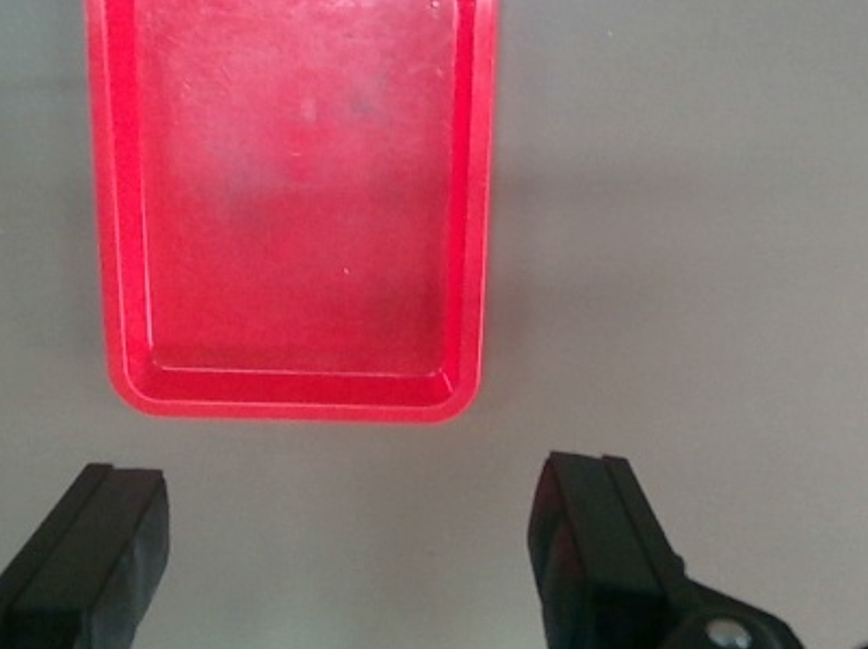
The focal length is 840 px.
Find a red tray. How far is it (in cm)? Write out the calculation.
Location: (291, 87)
Opposite edges: (95, 173), (487, 182)
Apparent size = sqrt((487 - 95)**2 + (182 - 173)**2) = 392 px
True size ~ 26.4 cm
Distance from the camera = focal length * true size / apparent size = 840 * 26.4 / 392 = 56.6 cm
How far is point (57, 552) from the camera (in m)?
0.176
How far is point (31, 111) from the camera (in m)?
0.582
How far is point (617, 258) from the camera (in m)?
0.603
